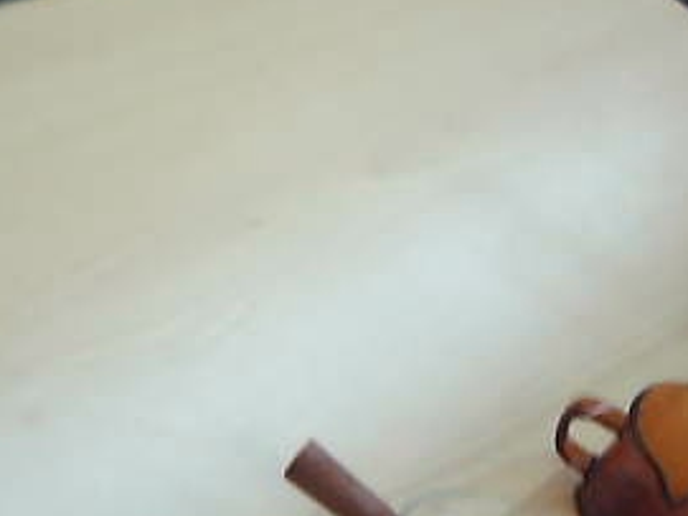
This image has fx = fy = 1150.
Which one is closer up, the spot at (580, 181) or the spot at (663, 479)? spot at (663, 479)
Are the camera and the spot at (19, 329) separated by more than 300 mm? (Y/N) Y
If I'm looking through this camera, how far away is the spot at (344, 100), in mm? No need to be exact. 673
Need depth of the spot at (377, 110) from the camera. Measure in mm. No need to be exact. 675
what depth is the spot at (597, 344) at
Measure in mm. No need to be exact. 604
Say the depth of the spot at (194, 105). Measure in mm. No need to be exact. 629
